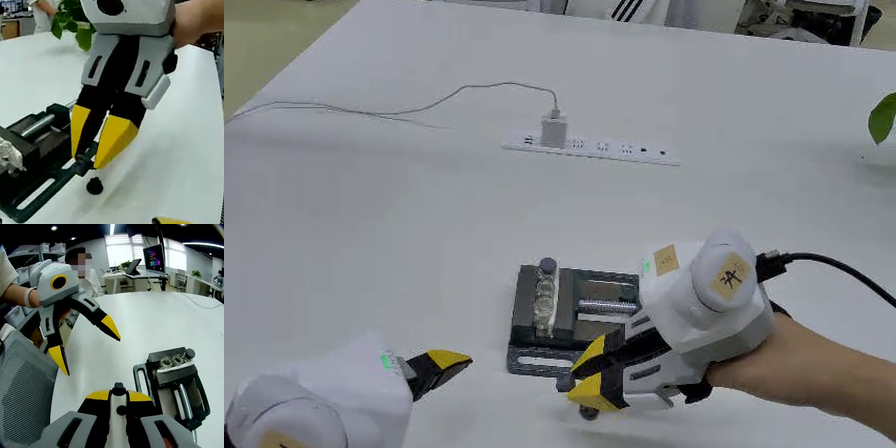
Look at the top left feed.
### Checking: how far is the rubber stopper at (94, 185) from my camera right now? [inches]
8.0in.

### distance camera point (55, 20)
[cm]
70.7cm.

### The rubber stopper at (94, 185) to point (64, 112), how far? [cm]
10.9cm.

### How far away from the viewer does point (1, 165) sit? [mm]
160mm.

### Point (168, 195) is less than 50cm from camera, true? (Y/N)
Y.

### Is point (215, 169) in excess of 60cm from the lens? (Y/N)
N.

